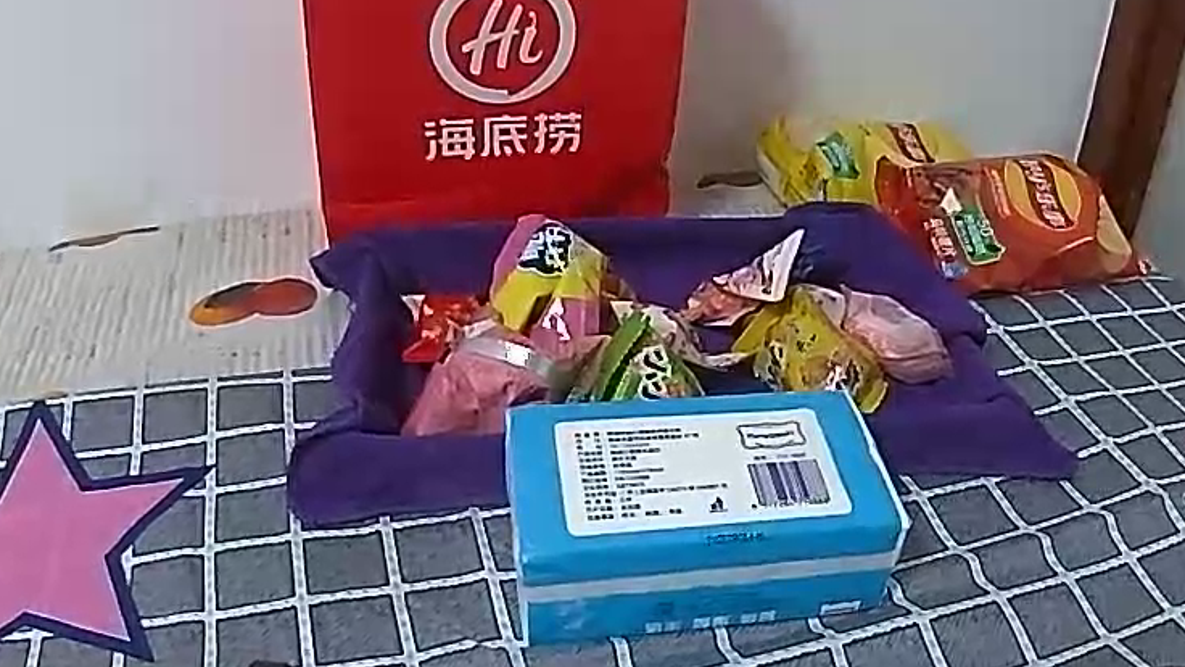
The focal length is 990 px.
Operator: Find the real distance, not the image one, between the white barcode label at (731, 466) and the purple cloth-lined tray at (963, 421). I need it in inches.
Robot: ~5.8 in
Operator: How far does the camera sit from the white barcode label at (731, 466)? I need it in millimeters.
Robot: ~405 mm
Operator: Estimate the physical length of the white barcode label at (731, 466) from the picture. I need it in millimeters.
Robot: ~115 mm
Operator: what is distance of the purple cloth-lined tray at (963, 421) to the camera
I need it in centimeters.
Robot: ~49.0 cm
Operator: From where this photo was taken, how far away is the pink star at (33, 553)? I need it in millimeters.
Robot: ~383 mm
